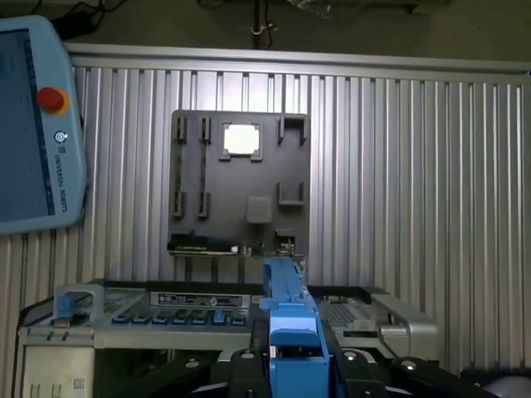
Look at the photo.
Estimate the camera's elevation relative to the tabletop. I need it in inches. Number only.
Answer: 19.2
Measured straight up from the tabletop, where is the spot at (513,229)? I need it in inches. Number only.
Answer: 0.0
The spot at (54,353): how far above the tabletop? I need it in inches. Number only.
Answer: 6.3
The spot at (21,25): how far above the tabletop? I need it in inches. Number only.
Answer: 1.8
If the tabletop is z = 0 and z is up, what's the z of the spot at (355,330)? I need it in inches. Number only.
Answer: 5.9
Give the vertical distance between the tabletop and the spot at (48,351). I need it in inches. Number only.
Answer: 6.3
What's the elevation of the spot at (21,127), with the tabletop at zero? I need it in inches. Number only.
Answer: 1.2
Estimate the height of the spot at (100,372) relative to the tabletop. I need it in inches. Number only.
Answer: 5.7
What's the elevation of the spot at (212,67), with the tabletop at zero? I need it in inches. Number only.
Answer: 0.0
